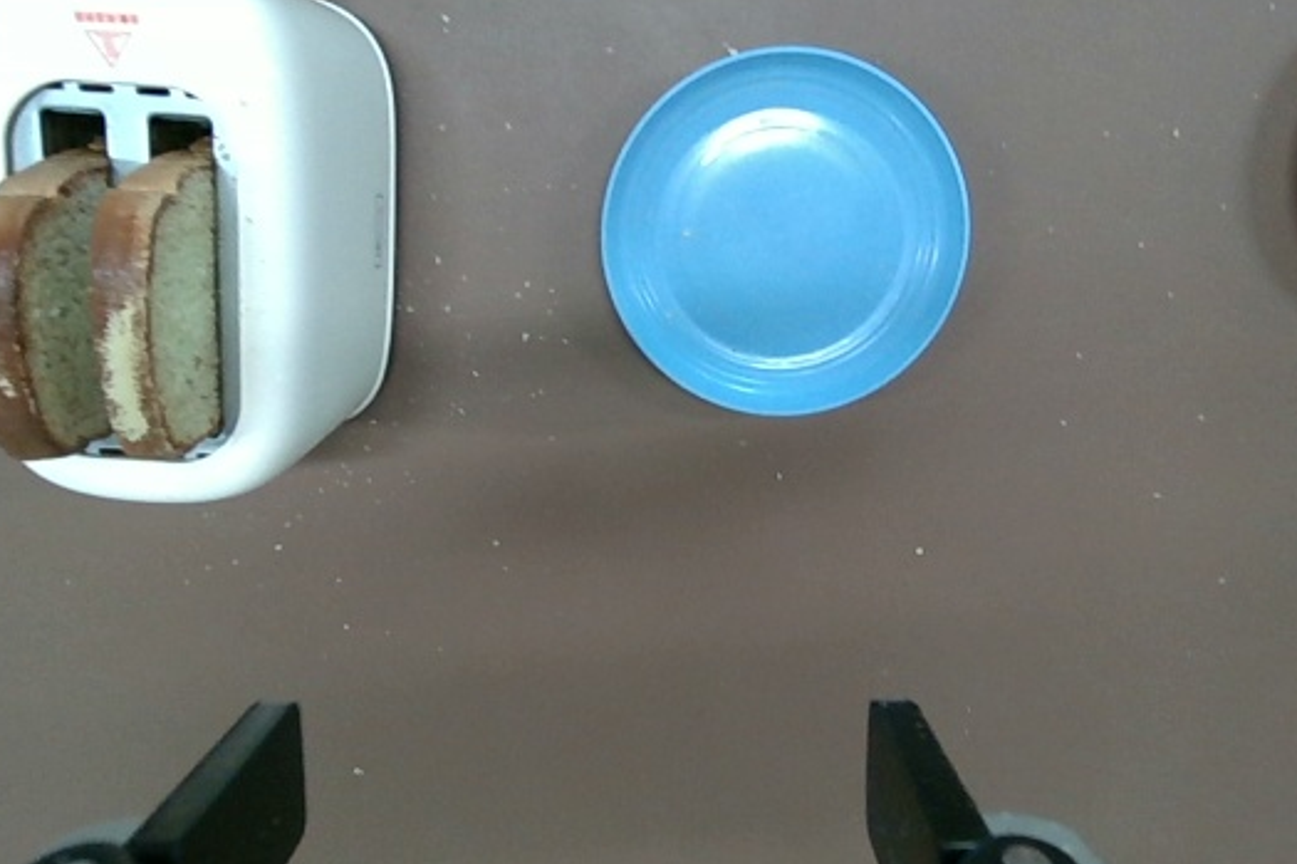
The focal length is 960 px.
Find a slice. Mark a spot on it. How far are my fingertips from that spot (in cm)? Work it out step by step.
Where the fingertips would meet: at (589, 722), depth ≈ 16.4 cm
Slice: at (23, 263), depth ≈ 31.8 cm
Forward = object depth - fingertip depth = 31.8 - 16.4 = 15.4 cm
Right of the fingertips ≈ -19.9 cm
Down from the fingertips ≈ -9.5 cm
Distance = √(forward² + right² + down²) = √(15.4² + (-19.9)² + (-9.5)²) = 26.9 cm
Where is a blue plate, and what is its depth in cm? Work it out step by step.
Location: (785, 211)
Opposite edges: (602, 231), (969, 231)
Apparent size = 969 - 602 = 367 px
Actual size ≈ 19.8 cm
Distance from the camera = focal length × actual size / apparent size = 960 × 19.8 / 367 = 51.8 cm
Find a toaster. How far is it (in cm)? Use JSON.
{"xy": [137, 50], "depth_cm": 36.0}
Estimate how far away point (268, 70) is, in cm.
36.6
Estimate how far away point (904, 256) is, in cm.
53.3
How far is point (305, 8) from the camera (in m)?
0.410
